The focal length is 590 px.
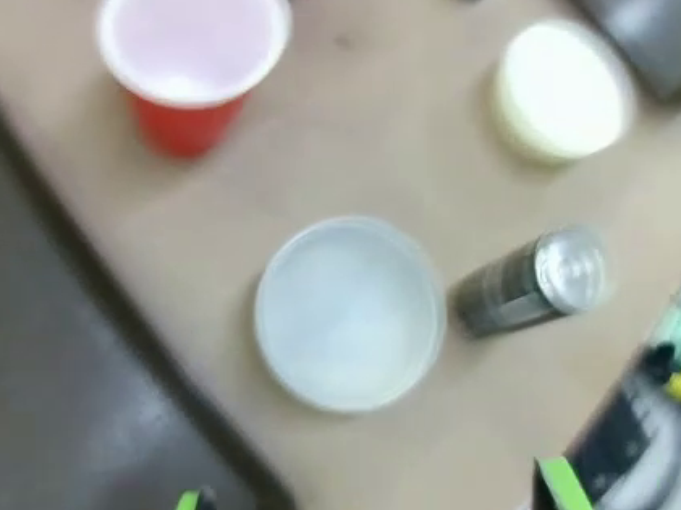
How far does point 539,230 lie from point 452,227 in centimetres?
8.0

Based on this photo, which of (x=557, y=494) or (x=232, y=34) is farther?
(x=232, y=34)

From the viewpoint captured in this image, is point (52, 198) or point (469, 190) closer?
point (52, 198)

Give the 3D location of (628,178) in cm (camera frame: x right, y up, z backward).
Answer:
(26.0, 7.0, -48.5)

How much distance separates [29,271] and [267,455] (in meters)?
0.185

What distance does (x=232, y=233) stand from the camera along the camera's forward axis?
380mm

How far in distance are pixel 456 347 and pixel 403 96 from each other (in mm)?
190

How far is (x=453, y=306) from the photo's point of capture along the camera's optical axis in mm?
400

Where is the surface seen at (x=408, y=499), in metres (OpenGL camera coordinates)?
(0.046, -0.165, -0.373)

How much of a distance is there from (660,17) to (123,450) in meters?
0.656

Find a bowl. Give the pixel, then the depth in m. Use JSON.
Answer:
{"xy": [350, 313], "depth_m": 0.366}

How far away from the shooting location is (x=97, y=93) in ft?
1.223

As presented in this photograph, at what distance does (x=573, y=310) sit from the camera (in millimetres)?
295

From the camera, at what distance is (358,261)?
368 mm

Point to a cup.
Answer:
(193, 47)

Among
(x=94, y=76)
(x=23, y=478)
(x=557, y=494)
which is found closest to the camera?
(x=557, y=494)

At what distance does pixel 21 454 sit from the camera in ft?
0.936

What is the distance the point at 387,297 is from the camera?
0.370 m

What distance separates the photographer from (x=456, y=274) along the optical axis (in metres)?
0.410
